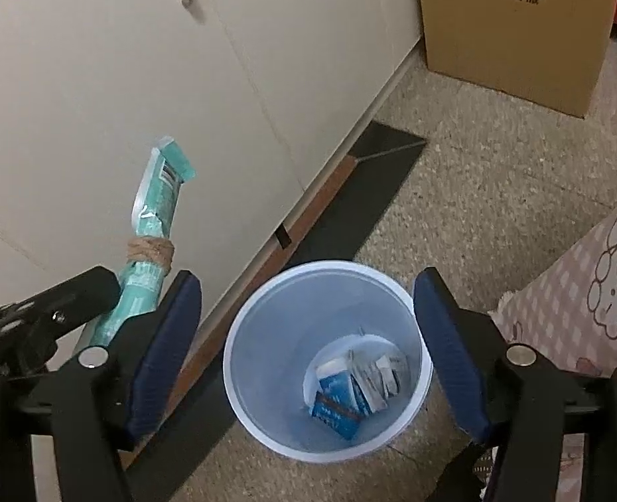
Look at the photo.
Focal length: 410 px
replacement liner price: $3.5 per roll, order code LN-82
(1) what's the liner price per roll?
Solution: $3.5 per roll
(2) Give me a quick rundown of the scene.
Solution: A black gripper's left finger is next to a teal tube with a brown band around it. Below is a round, pale blue-white bin with a few blue and white packets or wrappers inside, on a speckled floor by a white panel. A cardboard box sits at the top right, with some pink fabric at the right edge.
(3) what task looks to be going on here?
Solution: It looks like a teal tube is being thrown away into the bin.
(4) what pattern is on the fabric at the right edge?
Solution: Pink and white checks
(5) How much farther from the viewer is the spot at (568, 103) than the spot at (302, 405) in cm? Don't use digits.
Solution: Ten centimetres.
